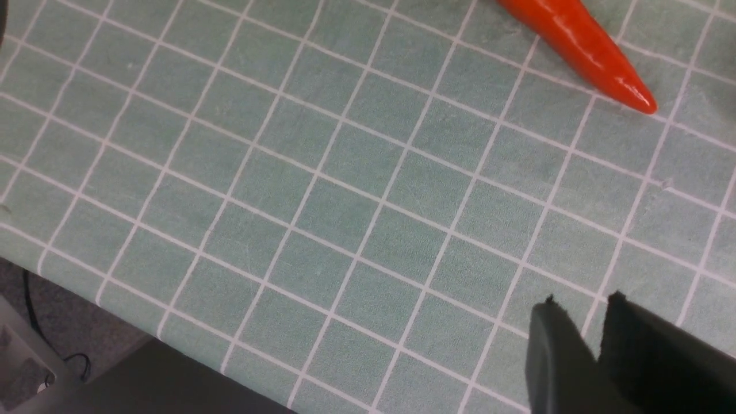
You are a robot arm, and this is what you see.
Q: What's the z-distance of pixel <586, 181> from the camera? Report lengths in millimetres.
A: 334 millimetres
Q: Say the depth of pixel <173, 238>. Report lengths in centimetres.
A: 35.1 centimetres
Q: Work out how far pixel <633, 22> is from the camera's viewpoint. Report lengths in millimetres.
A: 347 millimetres
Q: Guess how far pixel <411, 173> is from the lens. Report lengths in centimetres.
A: 34.4 centimetres
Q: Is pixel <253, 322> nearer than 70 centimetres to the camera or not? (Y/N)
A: Y
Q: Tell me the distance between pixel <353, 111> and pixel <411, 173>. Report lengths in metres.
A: 0.058 metres
